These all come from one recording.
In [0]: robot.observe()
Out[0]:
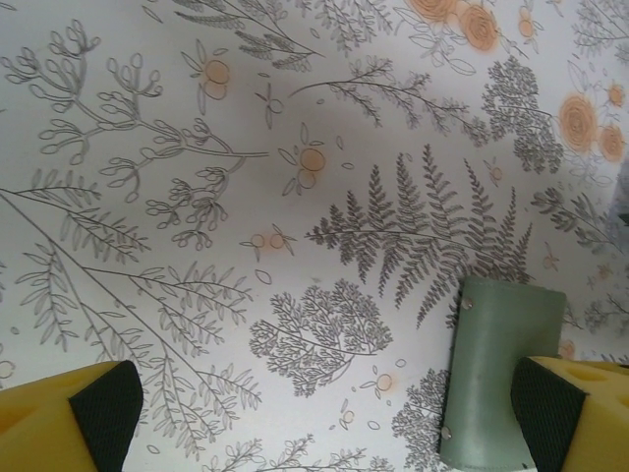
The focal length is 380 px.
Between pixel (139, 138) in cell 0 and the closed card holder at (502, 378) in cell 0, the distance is 21.8 cm.
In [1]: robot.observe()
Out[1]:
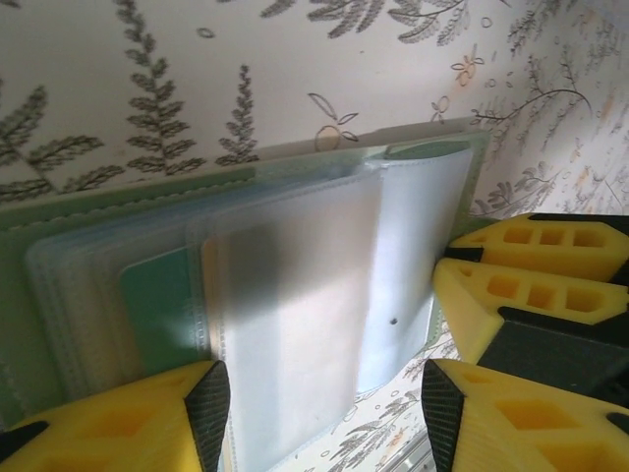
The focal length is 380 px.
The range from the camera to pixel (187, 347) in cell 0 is 16.2 cm.
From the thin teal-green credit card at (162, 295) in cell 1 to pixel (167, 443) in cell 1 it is 3.2 cm.
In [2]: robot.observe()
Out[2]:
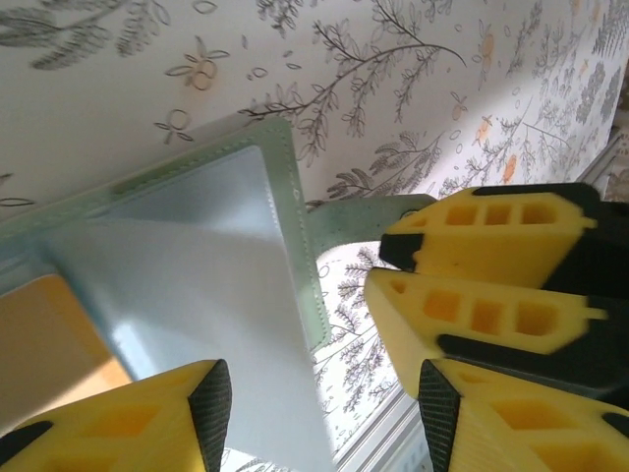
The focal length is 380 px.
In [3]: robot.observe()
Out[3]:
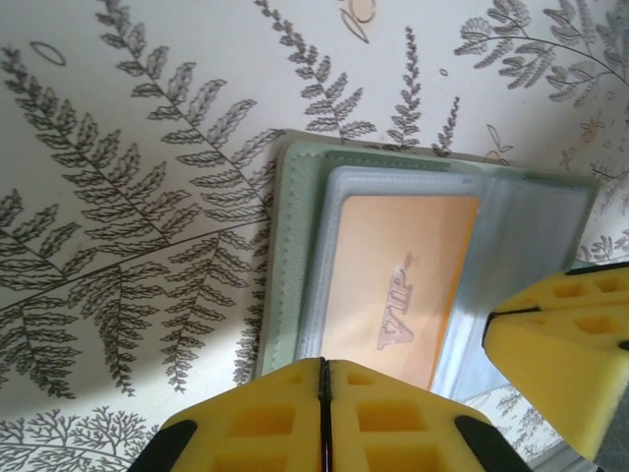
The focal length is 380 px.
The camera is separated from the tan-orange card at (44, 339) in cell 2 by 9.0 cm.
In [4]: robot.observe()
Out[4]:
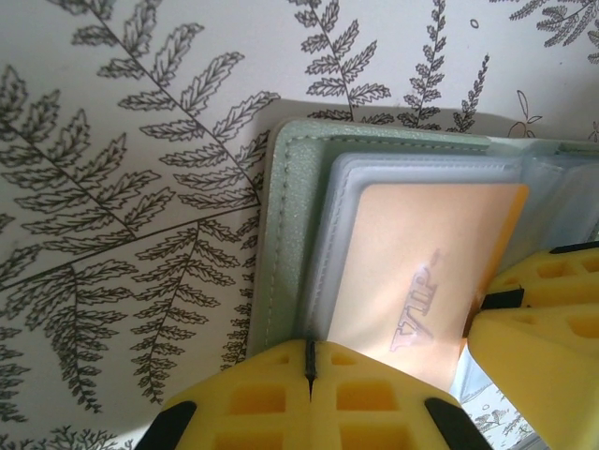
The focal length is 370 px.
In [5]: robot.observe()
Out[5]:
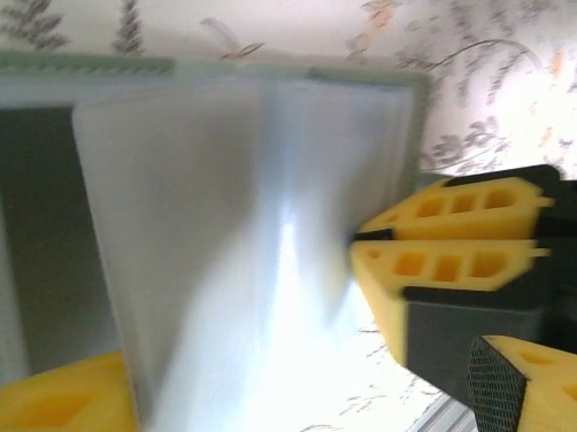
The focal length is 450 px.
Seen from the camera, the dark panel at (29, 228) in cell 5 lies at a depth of 9.6 cm.
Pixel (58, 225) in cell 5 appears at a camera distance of 9.9 cm.
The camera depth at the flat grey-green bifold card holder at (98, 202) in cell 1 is 7.2 cm.
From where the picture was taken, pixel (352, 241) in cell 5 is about 16.3 cm away.
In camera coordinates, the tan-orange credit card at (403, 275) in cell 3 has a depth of 12.2 cm.
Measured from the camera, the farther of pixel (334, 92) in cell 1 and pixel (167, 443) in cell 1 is pixel (334, 92) in cell 1.
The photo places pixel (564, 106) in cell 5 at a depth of 28.9 cm.
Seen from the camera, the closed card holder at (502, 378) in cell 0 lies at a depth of 21.1 cm.
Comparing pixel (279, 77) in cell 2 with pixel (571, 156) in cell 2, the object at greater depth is pixel (571, 156) in cell 2.
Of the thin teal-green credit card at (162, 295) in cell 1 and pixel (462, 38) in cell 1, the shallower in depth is the thin teal-green credit card at (162, 295) in cell 1.
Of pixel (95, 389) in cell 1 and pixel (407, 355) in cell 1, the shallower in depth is pixel (95, 389) in cell 1.
